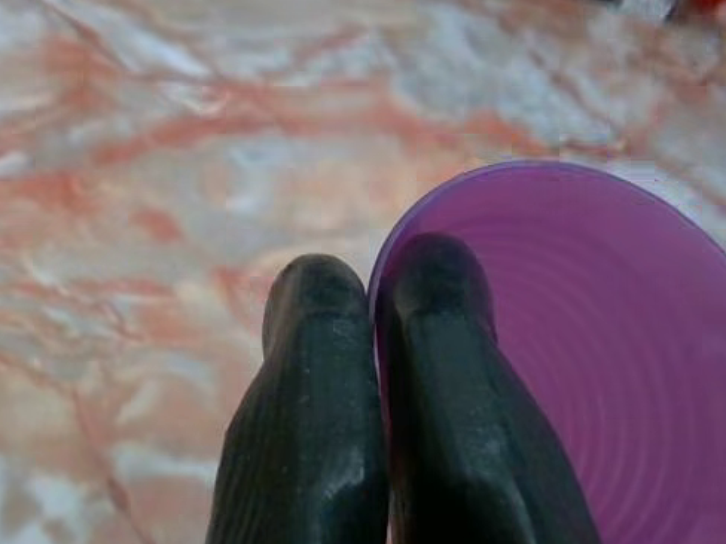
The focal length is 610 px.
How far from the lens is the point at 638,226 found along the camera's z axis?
120 mm

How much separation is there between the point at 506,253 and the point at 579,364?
0.103 ft

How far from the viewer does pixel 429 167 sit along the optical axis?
385 millimetres

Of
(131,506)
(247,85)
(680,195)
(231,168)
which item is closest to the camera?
(131,506)

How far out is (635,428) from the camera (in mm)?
128

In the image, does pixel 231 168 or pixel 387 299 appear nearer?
pixel 387 299

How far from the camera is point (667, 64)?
65.4cm

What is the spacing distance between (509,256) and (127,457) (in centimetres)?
15.7

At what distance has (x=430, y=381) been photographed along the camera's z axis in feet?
0.221

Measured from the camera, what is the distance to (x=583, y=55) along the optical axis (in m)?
0.602

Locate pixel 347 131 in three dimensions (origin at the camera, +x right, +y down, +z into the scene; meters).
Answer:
(-0.010, -0.092, 0.386)

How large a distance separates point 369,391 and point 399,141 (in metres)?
0.343

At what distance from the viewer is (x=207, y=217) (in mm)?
299

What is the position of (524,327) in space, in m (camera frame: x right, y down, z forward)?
(0.037, 0.013, 0.140)

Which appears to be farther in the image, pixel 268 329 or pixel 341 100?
pixel 341 100

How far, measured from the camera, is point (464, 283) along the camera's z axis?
9.0 centimetres

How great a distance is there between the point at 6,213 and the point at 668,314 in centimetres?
26.8

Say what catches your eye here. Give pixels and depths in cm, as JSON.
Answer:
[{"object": "purple cup", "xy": [621, 387], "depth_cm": 13.2}]
